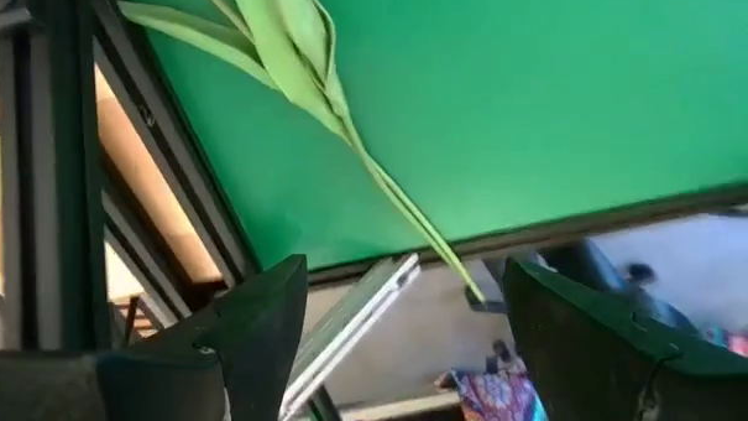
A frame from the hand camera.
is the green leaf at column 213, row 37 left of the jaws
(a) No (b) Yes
b
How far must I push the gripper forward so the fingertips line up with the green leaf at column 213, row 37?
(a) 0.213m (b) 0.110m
b
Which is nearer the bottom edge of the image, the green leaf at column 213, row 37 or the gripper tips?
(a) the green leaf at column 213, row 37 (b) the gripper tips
b
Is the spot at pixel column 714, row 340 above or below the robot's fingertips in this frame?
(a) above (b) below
b
